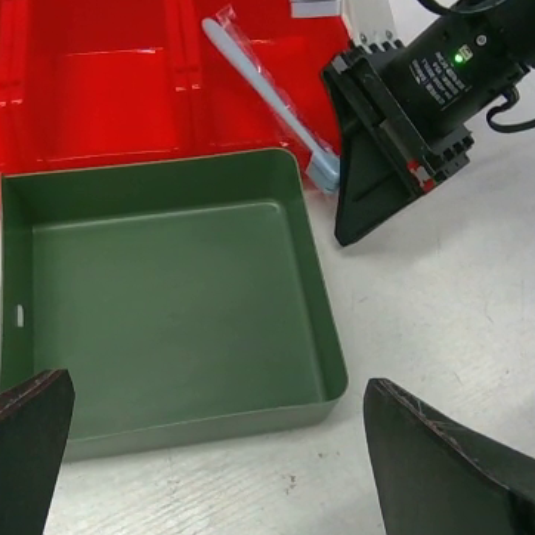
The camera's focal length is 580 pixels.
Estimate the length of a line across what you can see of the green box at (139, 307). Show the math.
Actual size ≈ 20.5 cm
Endpoints: (1, 322), (325, 288)
Size in pixels = √((325 − 1)² + (322 − 288)²) = 326 px
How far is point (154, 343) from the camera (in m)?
0.400
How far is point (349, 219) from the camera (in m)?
0.401
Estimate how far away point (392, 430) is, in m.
0.122
